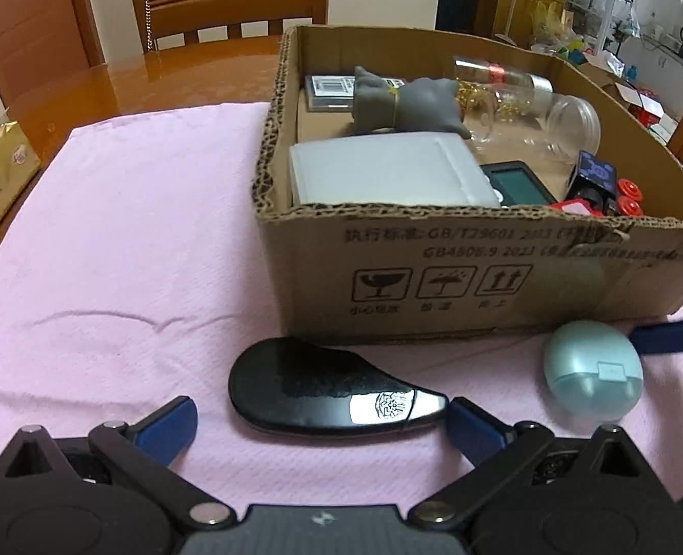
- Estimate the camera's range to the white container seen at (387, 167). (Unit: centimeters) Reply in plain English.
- Measured from the camera, the white container seen at (387, 167) is 15.4 cm away.
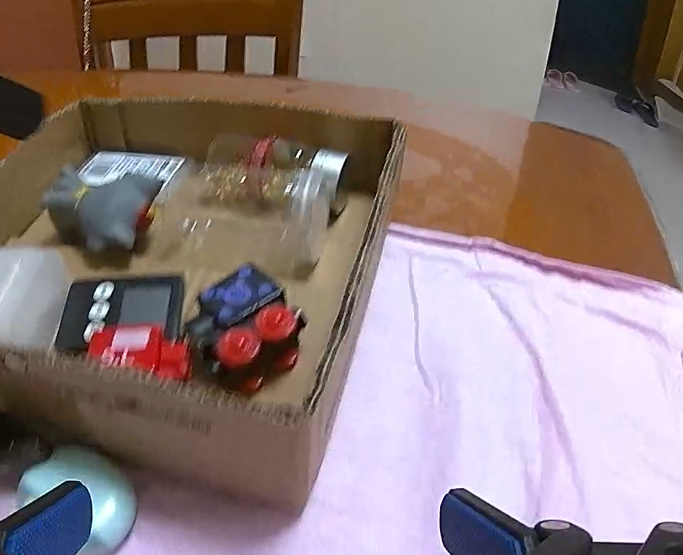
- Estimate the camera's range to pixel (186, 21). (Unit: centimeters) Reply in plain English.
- Measured from the camera, pixel (186, 21) is 77.6 cm away.
